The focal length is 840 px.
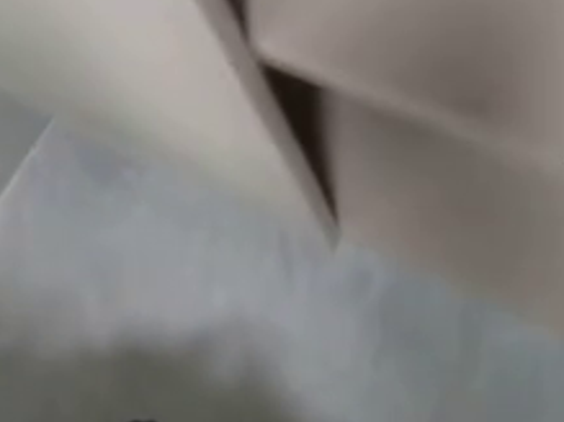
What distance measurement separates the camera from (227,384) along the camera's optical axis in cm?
82.9

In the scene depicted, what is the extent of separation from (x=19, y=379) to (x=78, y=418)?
0.281 ft

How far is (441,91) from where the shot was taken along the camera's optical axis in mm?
438

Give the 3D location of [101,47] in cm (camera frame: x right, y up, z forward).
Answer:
(-12.2, 11.0, 55.5)

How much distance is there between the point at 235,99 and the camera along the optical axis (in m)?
0.518

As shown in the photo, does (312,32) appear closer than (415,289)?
Yes

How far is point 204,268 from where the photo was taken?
0.881 meters

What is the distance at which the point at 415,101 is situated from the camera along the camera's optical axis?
44.0 cm

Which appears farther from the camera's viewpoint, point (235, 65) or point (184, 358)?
point (184, 358)

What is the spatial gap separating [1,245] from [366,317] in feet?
1.413

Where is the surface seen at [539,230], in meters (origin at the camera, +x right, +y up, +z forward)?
(0.197, -0.014, 0.681)

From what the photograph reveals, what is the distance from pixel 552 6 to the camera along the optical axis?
1.444 ft

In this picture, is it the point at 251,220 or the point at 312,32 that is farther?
the point at 251,220

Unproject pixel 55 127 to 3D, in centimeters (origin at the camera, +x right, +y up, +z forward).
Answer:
(-27.5, 10.1, 99.8)

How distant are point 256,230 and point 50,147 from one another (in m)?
0.288

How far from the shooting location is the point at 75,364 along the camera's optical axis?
2.883 feet

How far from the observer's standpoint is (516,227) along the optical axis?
2.253 ft

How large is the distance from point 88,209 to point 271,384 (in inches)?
11.57

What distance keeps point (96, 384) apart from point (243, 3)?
0.511 meters

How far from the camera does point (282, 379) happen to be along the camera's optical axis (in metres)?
0.818

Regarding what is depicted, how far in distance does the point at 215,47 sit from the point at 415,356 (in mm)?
432
